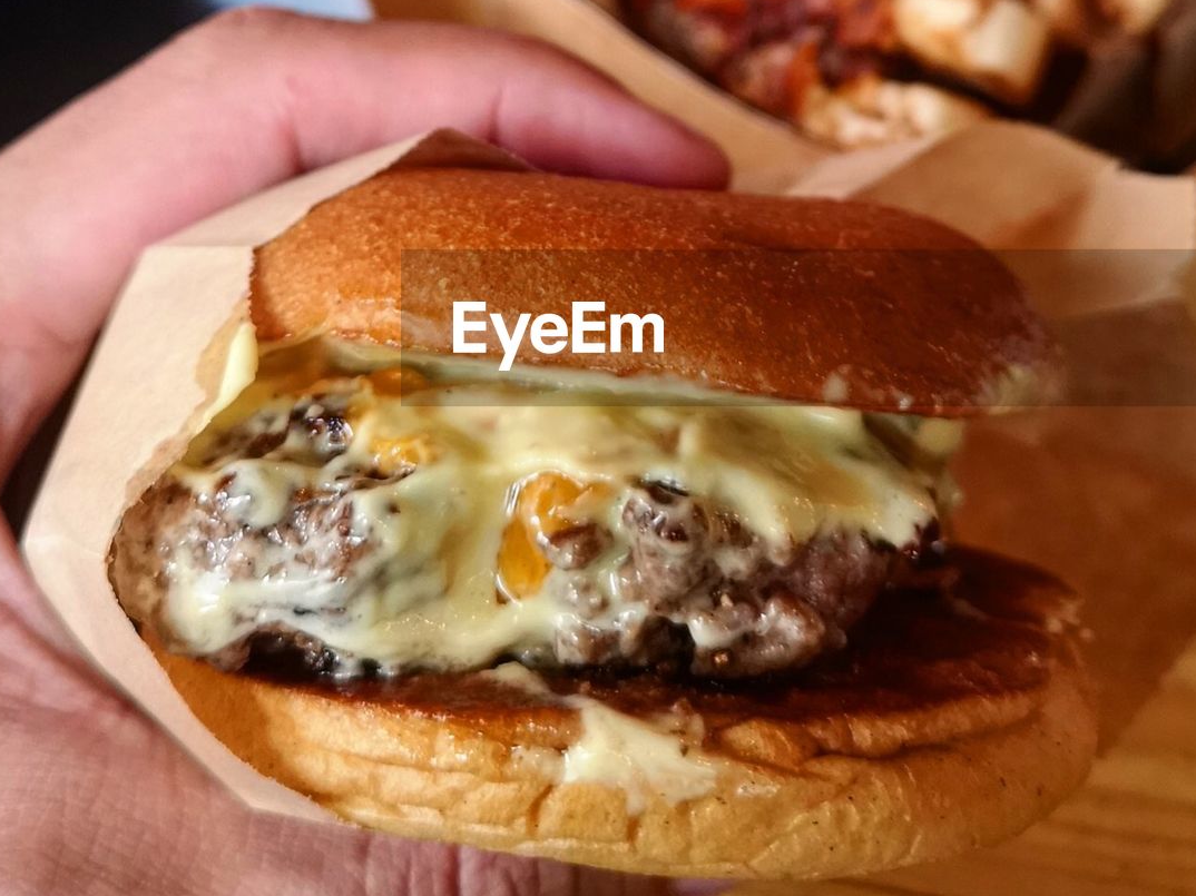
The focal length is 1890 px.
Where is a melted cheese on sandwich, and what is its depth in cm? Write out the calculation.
Pixel: (496, 499)
Opposite edges: (170, 550), (951, 448)
Apparent span = √((951 - 170)² + (550 - 448)²) = 788 px
Physical span ≈ 9.3 cm
Depth = focal length × physical span / apparent span = 1890 × 9.3 / 788 = 22.3 cm
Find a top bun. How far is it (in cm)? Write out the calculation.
Pixel: (677, 269)
Opposite edges: (262, 246), (1048, 337)
Apparent span = √((1048 - 262)² + (337 - 246)²) = 791 px
Physical span ≈ 9.4 cm
Depth = focal length × physical span / apparent span = 1890 × 9.4 / 791 = 22.5 cm
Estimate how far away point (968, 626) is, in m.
0.252
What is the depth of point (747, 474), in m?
0.224
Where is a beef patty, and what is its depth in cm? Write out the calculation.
Pixel: (584, 567)
Opposite edges: (116, 539), (937, 561)
Apparent span = √((937 - 116)² + (561 - 539)²) = 821 px
Physical span ≈ 9.7 cm
Depth = focal length × physical span / apparent span = 1890 × 9.7 / 821 = 22.3 cm
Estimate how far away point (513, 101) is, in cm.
29.6
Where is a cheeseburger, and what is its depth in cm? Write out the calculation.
Pixel: (615, 531)
Opposite edges: (173, 460), (1071, 602)
Apparent span = √((1071 - 173)² + (602 - 460)²) = 909 px
Physical span ≈ 10.7 cm
Depth = focal length × physical span / apparent span = 1890 × 10.7 / 909 = 22.2 cm
